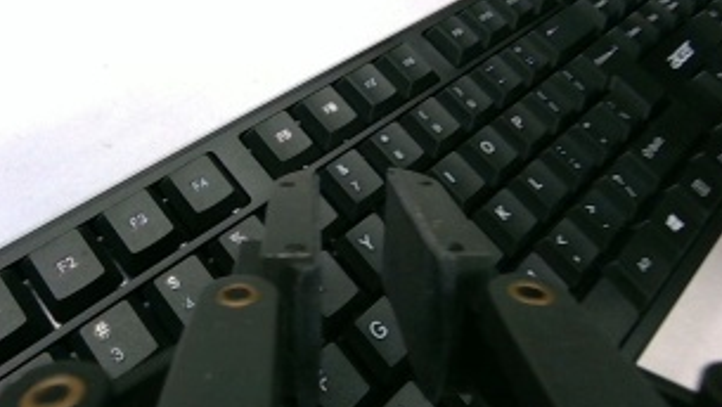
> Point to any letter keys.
x=521, y=124
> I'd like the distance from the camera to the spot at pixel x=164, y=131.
about 6.5 inches
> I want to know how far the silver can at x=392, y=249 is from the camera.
not found
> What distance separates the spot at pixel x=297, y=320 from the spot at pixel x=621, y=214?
about 5.3 inches
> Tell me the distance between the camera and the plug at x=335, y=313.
not found
